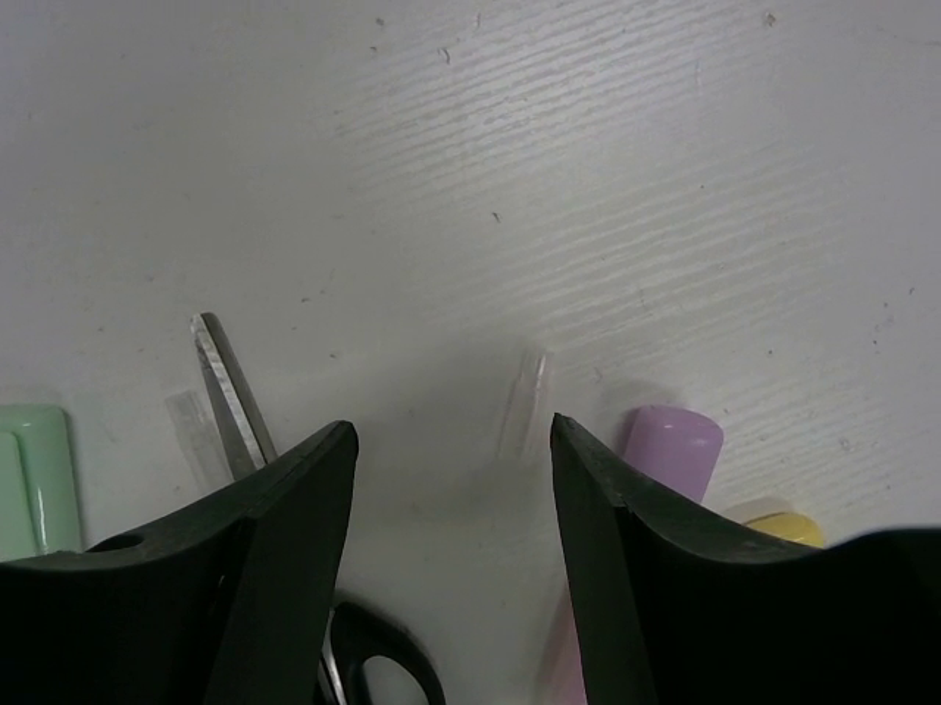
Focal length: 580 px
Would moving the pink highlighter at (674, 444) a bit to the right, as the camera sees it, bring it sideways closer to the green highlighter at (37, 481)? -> No
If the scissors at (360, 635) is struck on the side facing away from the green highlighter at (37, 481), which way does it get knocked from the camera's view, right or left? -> Left
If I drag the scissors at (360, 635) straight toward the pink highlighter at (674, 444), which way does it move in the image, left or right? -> Right
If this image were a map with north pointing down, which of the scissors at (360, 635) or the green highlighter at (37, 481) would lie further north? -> The scissors
